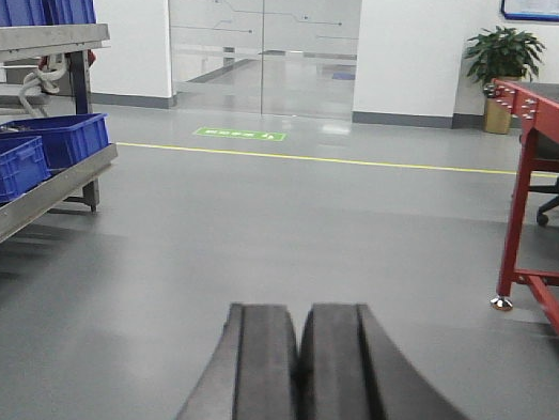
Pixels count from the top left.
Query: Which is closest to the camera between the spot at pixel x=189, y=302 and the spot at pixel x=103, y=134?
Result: the spot at pixel x=189, y=302
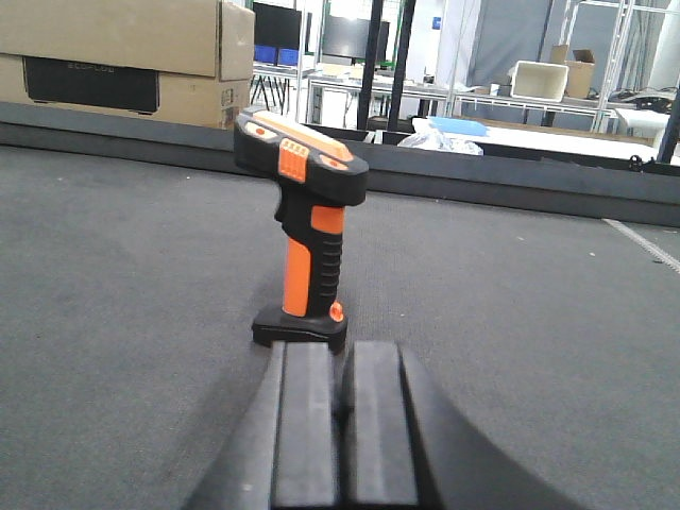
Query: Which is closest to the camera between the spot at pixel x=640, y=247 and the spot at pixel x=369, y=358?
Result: the spot at pixel x=369, y=358
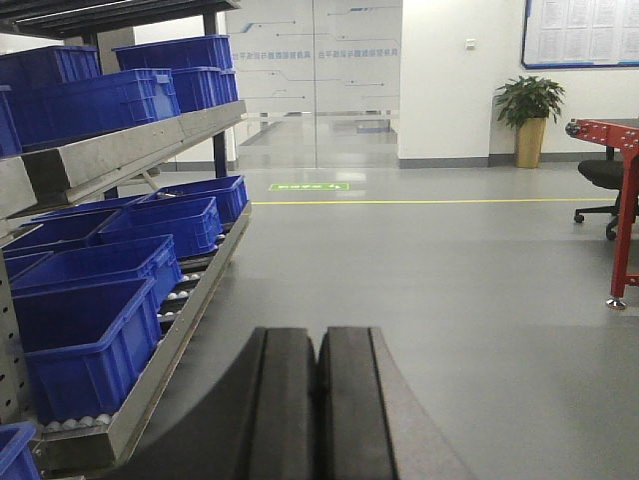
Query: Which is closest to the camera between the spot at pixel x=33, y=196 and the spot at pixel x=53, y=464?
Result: the spot at pixel x=33, y=196
